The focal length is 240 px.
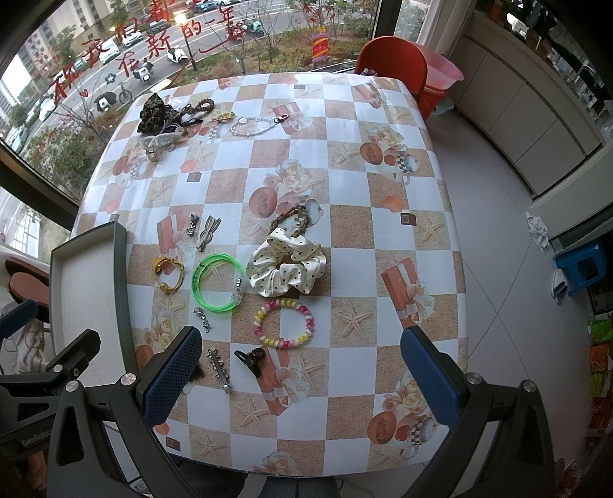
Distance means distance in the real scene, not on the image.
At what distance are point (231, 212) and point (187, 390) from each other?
0.27 metres

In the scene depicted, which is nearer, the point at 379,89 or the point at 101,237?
the point at 101,237

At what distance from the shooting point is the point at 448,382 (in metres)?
0.06

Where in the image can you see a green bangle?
(216, 284)

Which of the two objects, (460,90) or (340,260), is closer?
(340,260)

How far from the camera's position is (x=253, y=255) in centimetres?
28.9

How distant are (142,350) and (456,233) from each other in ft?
1.70

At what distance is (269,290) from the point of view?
28.7 centimetres

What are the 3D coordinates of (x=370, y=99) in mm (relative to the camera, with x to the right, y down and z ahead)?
(152, -352, 410)

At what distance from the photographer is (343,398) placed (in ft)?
0.87

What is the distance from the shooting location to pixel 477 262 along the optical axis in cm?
91.5

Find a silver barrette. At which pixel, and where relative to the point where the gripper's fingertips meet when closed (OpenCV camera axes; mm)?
(219, 370), offset (-105, 103, 138)

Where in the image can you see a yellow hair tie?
(168, 273)

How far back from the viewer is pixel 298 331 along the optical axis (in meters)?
0.29

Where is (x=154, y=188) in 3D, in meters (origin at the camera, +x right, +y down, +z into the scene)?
(-0.261, -0.130, 0.348)

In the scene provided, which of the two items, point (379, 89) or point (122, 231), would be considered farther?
point (379, 89)

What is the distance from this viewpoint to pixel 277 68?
57.39 inches

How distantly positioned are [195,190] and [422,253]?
0.37 meters

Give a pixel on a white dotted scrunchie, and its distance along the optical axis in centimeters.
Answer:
(287, 264), 27.9 centimeters

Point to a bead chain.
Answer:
[258, 125]

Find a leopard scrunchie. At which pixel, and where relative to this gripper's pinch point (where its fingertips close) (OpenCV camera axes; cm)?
(153,112), offset (-31.6, -35.6, 22.8)

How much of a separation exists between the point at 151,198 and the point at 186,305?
206 mm

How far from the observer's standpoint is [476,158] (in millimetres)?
1095
